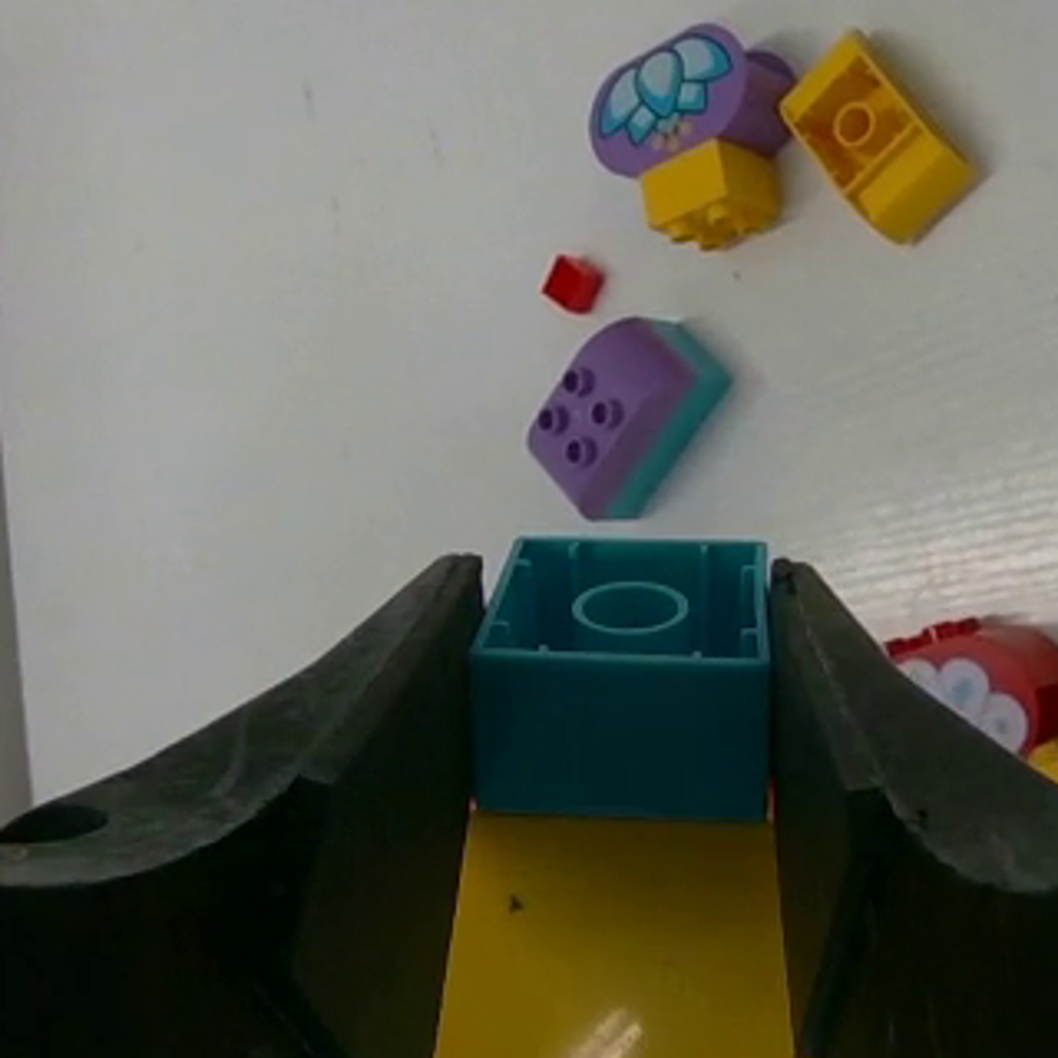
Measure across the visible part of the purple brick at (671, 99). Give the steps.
Physical span ≈ 6.8 cm
Edges: (589, 113), (791, 79)
Apparent span = √((791 - 589)² + (113 - 79)²) = 205 px
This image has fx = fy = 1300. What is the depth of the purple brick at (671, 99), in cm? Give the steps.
Depth = focal length · physical span / apparent span = 1300 · 6.8 / 205 = 43.1 cm
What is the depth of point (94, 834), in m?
0.074
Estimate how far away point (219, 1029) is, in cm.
6.6
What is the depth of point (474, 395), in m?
0.500
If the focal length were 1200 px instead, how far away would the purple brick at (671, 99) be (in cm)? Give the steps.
Depth = focal length · physical span / apparent span = 1200 · 6.8 / 205 = 39.8 cm
